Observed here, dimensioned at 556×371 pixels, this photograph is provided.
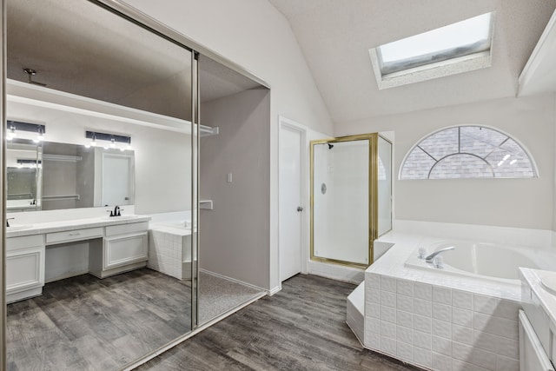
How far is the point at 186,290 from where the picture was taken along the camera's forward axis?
2150 mm

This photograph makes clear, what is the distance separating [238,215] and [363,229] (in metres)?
1.59

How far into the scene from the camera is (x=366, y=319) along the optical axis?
197 centimetres

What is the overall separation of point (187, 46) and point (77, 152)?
3.61 feet

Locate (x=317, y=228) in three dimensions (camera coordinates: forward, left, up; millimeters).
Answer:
(3670, -546, -588)

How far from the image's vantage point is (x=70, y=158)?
5.17ft

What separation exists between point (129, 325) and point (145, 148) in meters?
1.27

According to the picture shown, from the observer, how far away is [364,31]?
298 cm

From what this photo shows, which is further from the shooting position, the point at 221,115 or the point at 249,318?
the point at 221,115

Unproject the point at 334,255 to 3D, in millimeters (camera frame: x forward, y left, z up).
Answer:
(3531, -745, -924)

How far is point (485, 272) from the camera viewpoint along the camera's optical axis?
289cm

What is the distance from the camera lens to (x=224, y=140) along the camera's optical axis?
321 cm

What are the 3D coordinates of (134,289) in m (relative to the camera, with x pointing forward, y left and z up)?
(1.89, 1.03, -0.74)

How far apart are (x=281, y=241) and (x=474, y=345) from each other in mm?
1990

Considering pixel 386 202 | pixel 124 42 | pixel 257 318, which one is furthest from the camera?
pixel 386 202

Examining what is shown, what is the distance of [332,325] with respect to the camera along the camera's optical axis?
7.37 ft

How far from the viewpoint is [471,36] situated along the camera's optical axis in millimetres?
2871

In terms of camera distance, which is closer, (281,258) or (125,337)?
(125,337)

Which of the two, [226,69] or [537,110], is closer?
[226,69]

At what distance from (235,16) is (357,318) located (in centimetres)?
282

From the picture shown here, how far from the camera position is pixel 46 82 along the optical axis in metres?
1.44

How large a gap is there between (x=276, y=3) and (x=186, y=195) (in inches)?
91.4

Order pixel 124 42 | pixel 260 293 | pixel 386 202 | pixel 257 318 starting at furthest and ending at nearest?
1. pixel 386 202
2. pixel 260 293
3. pixel 257 318
4. pixel 124 42
